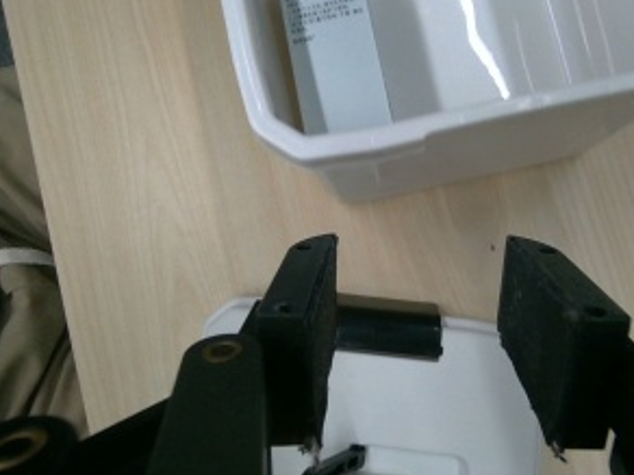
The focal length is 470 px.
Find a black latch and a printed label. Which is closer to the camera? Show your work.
Black latch: pixel (389, 332), depth ~ 23.5 cm
Printed label: pixel (337, 53), depth ~ 18.7 cm
Comparison: 18.7 < 23.5
Closer to the camera: printed label
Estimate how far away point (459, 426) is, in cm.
23.1
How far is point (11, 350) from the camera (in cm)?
33.3
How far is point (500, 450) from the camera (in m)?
0.229
